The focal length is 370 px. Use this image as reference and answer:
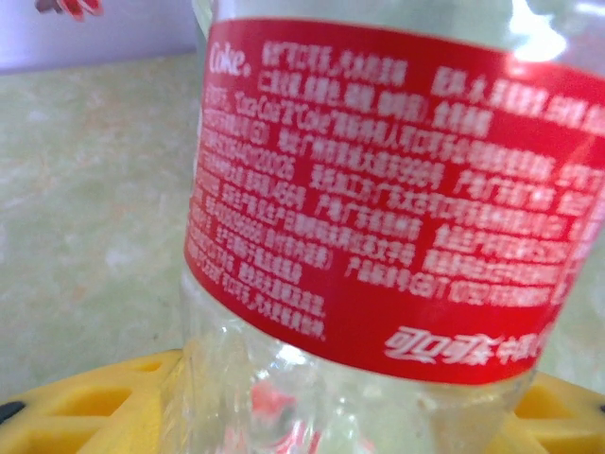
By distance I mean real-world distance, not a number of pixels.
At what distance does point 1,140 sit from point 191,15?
309 mm

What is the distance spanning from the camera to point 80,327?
0.306m

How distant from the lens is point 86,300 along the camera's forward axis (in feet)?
1.049

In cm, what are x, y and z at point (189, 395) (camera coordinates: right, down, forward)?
(-2.2, 3.2, 7.0)

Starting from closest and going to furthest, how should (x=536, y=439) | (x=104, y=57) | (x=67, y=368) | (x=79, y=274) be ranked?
(x=536, y=439)
(x=67, y=368)
(x=79, y=274)
(x=104, y=57)

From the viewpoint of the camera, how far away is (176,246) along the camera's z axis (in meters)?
0.369

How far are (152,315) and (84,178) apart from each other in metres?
0.177

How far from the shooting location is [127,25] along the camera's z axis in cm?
50.6

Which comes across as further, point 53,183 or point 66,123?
point 66,123

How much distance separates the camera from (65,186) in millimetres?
381

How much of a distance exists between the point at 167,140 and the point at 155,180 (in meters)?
0.066

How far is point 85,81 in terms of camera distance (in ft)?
1.574

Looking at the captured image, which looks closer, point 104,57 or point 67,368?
point 67,368

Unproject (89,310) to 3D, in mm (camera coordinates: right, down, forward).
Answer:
(-182, 72, 315)

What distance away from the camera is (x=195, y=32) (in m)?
0.565

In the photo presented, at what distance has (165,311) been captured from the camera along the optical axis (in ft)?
1.081

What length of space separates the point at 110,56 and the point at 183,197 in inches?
10.92

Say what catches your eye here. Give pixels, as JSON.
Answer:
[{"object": "red label", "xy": [378, 208]}]
